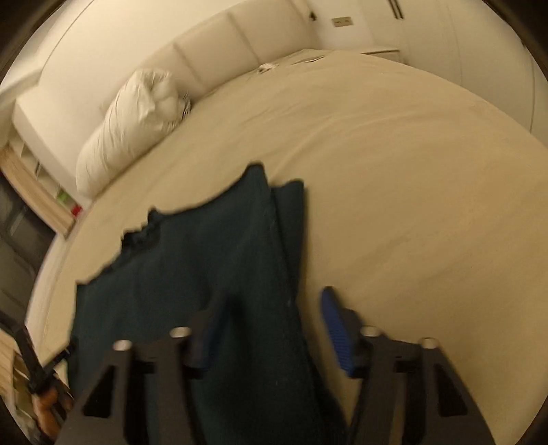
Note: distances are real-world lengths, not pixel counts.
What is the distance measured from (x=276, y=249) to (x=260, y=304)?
0.130ft

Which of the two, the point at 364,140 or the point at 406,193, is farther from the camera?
the point at 364,140

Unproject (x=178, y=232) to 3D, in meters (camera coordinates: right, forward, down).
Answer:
(-0.108, 0.217, -0.005)

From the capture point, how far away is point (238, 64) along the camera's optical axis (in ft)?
3.917

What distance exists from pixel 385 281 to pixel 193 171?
0.392m

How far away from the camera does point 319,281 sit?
13.5 cm

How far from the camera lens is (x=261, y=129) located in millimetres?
358

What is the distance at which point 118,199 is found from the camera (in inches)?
25.43

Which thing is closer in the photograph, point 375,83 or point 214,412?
point 214,412

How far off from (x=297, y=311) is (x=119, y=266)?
12.04 inches

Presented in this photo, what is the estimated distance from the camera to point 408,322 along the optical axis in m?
0.094

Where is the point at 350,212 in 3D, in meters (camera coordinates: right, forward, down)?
(0.059, 0.158, -0.020)

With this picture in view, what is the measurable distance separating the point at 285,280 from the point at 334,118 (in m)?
0.262

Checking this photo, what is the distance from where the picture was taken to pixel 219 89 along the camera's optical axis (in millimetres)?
1190

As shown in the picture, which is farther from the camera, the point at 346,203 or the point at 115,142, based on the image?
the point at 115,142

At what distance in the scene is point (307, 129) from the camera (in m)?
0.279

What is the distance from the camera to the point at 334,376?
96 millimetres

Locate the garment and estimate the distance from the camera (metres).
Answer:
(212, 267), 0.167 metres
